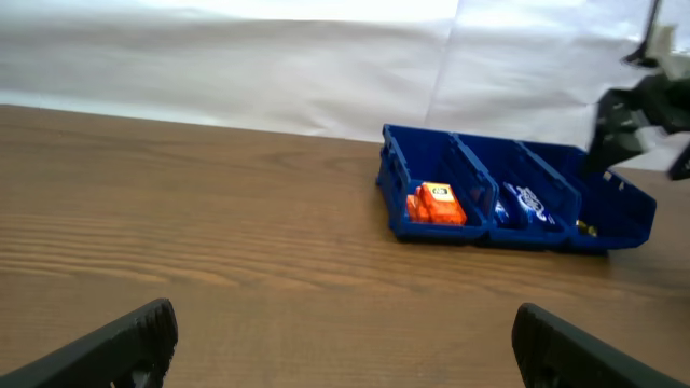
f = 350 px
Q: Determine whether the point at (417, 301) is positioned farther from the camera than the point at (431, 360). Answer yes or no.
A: yes
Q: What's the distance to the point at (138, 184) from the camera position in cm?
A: 42.1cm
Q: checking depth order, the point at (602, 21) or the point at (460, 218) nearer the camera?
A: the point at (460, 218)
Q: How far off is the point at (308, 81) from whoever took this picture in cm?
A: 55.5cm
